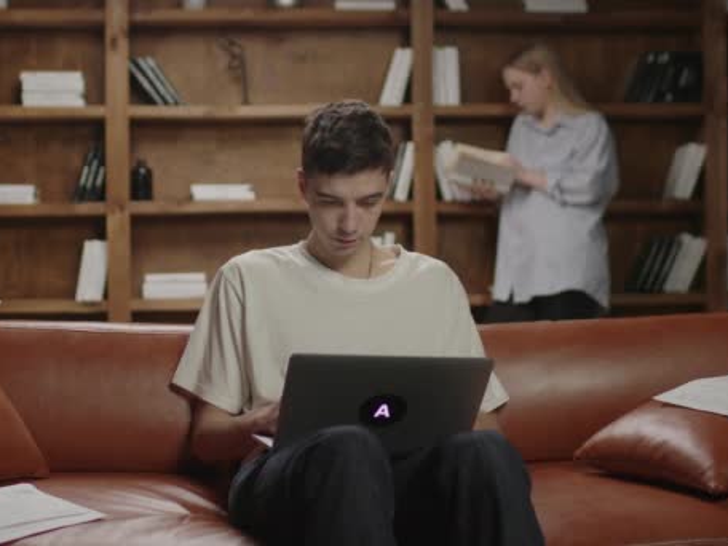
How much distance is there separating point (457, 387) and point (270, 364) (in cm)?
39

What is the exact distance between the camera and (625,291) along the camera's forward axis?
4764mm

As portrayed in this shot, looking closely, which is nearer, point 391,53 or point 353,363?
point 353,363

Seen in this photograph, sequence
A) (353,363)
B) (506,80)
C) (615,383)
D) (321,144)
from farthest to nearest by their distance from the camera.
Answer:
(506,80) → (615,383) → (321,144) → (353,363)

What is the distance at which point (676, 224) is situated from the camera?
488 centimetres

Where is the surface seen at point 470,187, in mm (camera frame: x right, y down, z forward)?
(422, -340, 4423)

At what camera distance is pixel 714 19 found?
15.1ft

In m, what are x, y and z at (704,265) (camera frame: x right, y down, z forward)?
(1.43, -0.03, 4.67)

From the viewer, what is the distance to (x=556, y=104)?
4327 millimetres

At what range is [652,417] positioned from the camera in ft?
6.75

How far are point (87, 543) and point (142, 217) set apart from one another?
3100 millimetres

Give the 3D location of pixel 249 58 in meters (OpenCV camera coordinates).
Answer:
(-0.48, -0.90, 4.65)

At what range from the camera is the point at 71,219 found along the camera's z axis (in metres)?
4.59

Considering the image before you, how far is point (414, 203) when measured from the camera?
4446mm

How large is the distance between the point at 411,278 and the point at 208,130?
110 inches

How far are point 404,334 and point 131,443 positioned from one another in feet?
1.94

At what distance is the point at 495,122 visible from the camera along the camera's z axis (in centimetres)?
474

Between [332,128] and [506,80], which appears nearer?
[332,128]

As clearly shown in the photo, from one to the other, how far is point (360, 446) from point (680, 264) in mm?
3412

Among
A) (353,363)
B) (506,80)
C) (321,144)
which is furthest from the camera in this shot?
(506,80)

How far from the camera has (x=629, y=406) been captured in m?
2.30

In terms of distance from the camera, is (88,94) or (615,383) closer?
(615,383)

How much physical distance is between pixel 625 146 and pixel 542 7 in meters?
0.73
